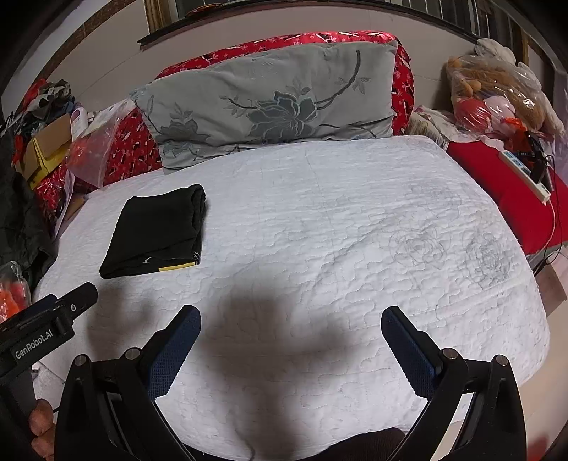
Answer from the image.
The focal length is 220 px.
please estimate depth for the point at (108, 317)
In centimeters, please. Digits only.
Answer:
22.5
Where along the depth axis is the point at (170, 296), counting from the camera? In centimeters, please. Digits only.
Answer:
24.4
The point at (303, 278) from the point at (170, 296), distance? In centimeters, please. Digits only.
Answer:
17.0
